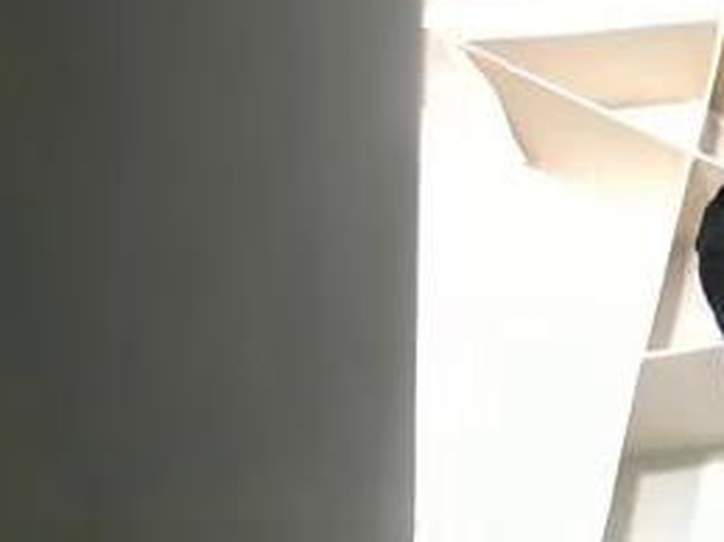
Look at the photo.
1. Find the distance between the spot at pixel 138,509 and the camera.
about 6.6 cm
2. Find the distance between the spot at pixel 591,512 and the camera.
about 25.4 cm
3. Find the distance between the spot at pixel 549,289 and the camera.
about 31.6 cm
4. Find the distance between the spot at pixel 48,481 and the camera.
about 6.4 cm
5. Find the distance between the spot at pixel 29,1 and the camera.
about 5.4 cm
6. Find the distance between the spot at pixel 194,93 and the camera.
about 5.9 cm
